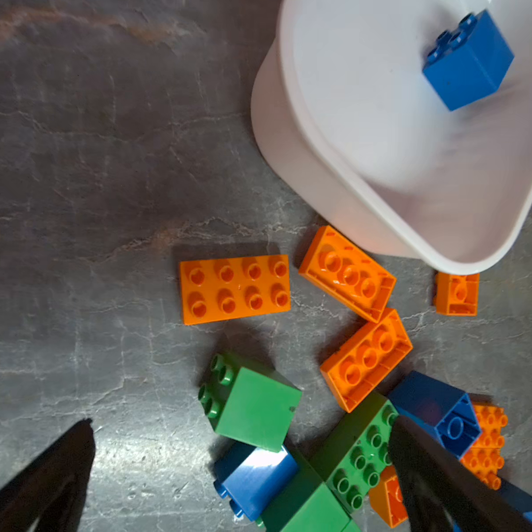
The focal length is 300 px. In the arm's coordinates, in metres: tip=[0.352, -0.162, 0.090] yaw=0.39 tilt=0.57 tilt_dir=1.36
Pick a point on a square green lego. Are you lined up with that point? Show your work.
Square green lego: at (247, 396)
Going straight down, the gripper lands at: (191, 360)
Gap right in the image ≈ 0.021 m
Gap up in the image ≈ -0.010 m
Image right, in the arm's axes = (cos(yaw), sin(yaw)) = (cos(0.39), sin(0.39)) = (0.925, 0.380)
Image up, in the arm's axes = (-sin(yaw), cos(yaw)) = (-0.380, 0.925)
Move = gap right × image right + gap up × image up = 0.021 × (0.925, 0.380) + (-0.010) × (-0.380, 0.925) = (0.023, -0.001) m
New position = tip + move = (0.352, -0.162) + (0.023, -0.001) = (0.375, -0.163) m
Distance to move = √(0.023² + (-0.001)²) = 0.023 m
Lined up (within 0.02 m)? 0.023 ≥ 0.02, so no
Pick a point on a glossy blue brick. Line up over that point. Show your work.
Glossy blue brick: at (252, 471)
Going straight down, the gripper lands at: (191, 360)
Gap right in the image ≈ 0.030 m
Gap up in the image ≈ -0.058 m
Image right, in the arm's axes = (cos(yaw), sin(yaw)) = (cos(0.39), sin(0.39)) = (0.925, 0.380)
Image up, in the arm's axes = (-sin(yaw), cos(yaw)) = (-0.380, 0.925)
Move = gap right × image right + gap up × image up = 0.030 × (0.925, 0.380) + (-0.058) × (-0.380, 0.925) = (0.050, -0.042) m
New position = tip + move = (0.352, -0.162) + (0.050, -0.042) = (0.402, -0.204) m
Distance to move = √(0.050² + (-0.042)²) = 0.065 m
Lined up already (within 0.02 m)? 0.065 ≥ 0.02, so no
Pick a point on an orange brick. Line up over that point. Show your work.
Orange brick: at (338, 267)
Going straight down, the gripper lands at: (191, 360)
Gap right in the image ≈ 0.089 m
Gap up in the image ≈ 0.049 m
Image right, in the arm's axes = (cos(yaw), sin(yaw)) = (cos(0.39), sin(0.39)) = (0.925, 0.380)
Image up, in the arm's axes = (-sin(yaw), cos(yaw)) = (-0.380, 0.925)
Move = gap right × image right + gap up × image up = 0.089 × (0.925, 0.380) + 0.049 × (-0.380, 0.925) = (0.064, 0.079) m
New position = tip + move = (0.352, -0.162) + (0.064, 0.079) = (0.416, -0.083) m
Distance to move = √(0.064² + 0.079²) = 0.102 m
Lined up already (within 0.02 m)? 0.102 ≥ 0.02, so no
